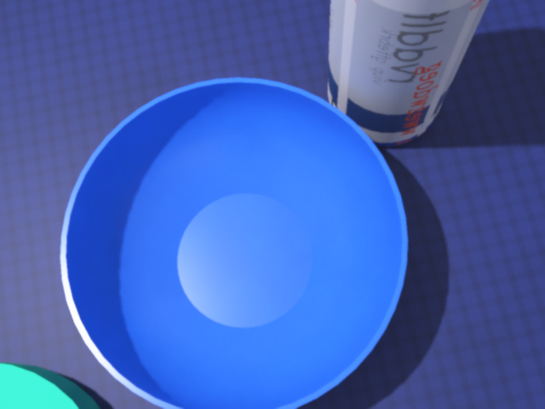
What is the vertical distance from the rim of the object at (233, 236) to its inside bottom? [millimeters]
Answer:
~46 mm
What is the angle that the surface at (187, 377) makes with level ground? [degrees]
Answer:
~48°
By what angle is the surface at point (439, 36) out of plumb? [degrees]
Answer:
~0°
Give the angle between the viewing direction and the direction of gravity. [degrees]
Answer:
~15°
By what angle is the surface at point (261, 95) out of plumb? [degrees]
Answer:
~7°
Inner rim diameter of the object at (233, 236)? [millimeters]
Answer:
~129 mm
